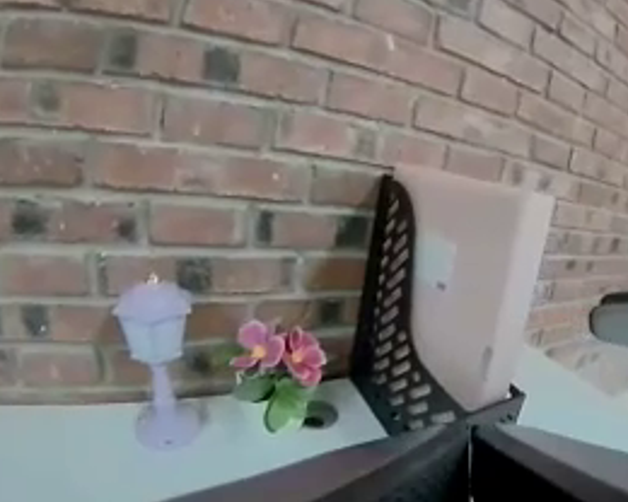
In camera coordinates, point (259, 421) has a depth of 460 mm.
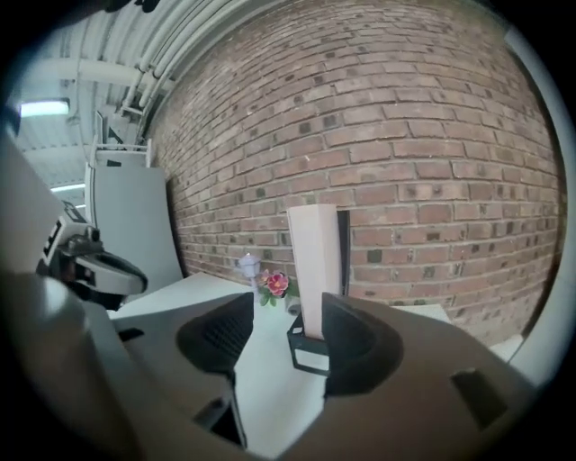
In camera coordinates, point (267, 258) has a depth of 525 mm.
